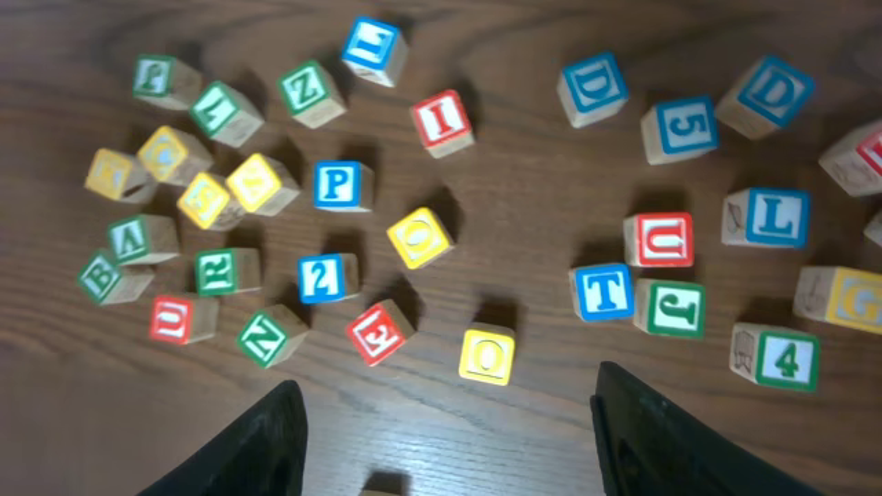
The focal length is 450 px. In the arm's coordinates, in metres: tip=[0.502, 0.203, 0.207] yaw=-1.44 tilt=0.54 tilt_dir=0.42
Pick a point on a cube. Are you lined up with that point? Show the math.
Cube: at (776, 352)
Where the gripper would land: (487, 328)
Gap right in the image ≈ 0.159 m
Gap up in the image ≈ -0.009 m
Image right, in the arm's axes = (cos(yaw), sin(yaw)) = (cos(-1.44), sin(-1.44)) = (0.130, -0.991)
Image up, in the arm's axes = (-sin(yaw), cos(yaw)) = (0.991, 0.130)
Move = gap right × image right + gap up × image up = 0.159 × (0.130, -0.991) + (-0.009) × (0.991, 0.130) = (0.012, -0.159) m
New position = tip + move = (0.502, 0.203) + (0.012, -0.159) = (0.514, 0.044) m
Distance to move = √(0.012² + (-0.159)²) = 0.159 m
Lined up (within 0.02 m)? 0.159 ≥ 0.02, so no
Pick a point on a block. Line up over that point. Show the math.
Block: at (764, 101)
Where the gripper would land: (487, 328)
Gap right in the image ≈ 0.154 m
Gap up in the image ≈ 0.130 m
Image right, in the arm's axes = (cos(yaw), sin(yaw)) = (cos(-1.44), sin(-1.44)) = (0.130, -0.991)
Image up, in the arm's axes = (-sin(yaw), cos(yaw)) = (0.991, 0.130)
Move = gap right × image right + gap up × image up = 0.154 × (0.130, -0.991) + 0.130 × (0.991, 0.130) = (0.149, -0.136) m
New position = tip + move = (0.502, 0.203) + (0.149, -0.136) = (0.651, 0.067) m
Distance to move = √(0.149² + (-0.136)²) = 0.202 m
Lined up already (within 0.02 m)? 0.202 ≥ 0.02, so no
